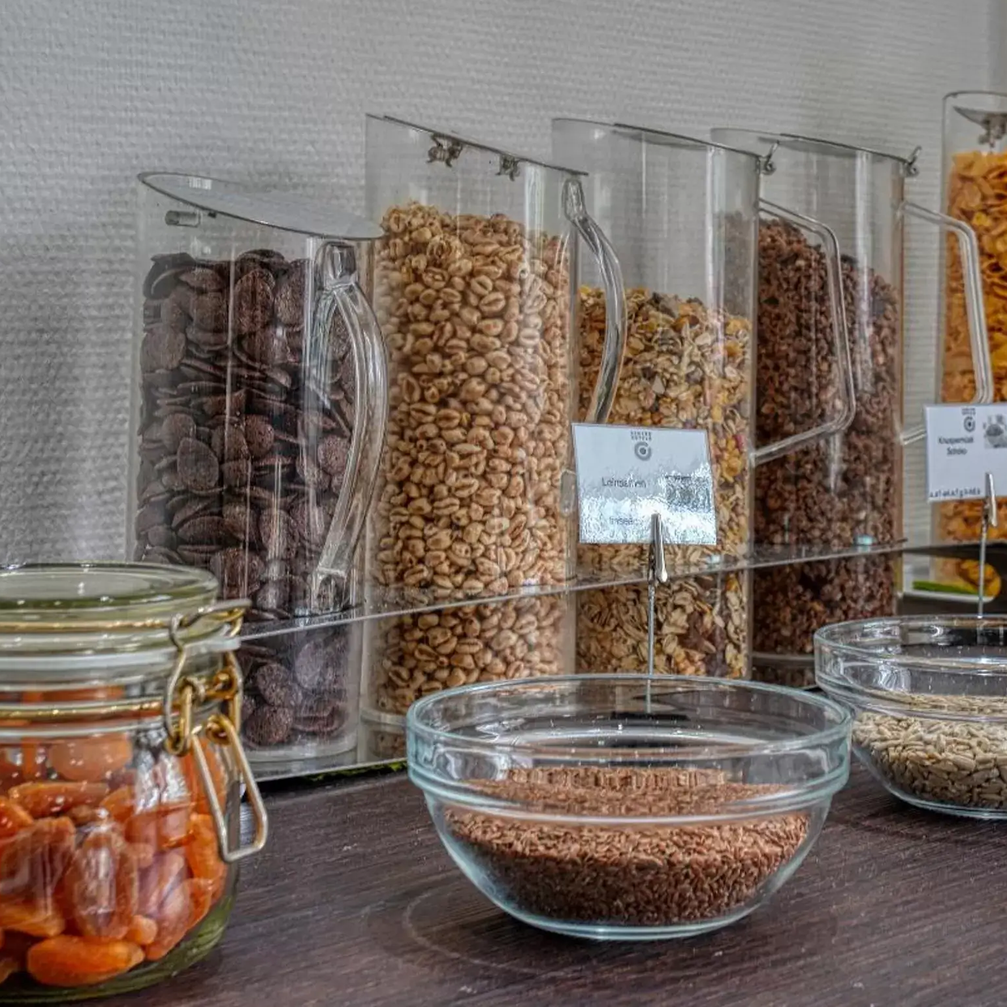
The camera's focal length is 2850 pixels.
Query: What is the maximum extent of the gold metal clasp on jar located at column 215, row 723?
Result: Roughly 8.8 centimetres.
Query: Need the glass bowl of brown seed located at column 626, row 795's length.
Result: Roughly 15.7 centimetres.
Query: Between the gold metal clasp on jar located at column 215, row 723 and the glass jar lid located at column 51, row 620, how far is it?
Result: Roughly 7.1 centimetres.
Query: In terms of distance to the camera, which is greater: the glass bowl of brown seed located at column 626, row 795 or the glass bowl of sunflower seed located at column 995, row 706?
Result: The glass bowl of sunflower seed.
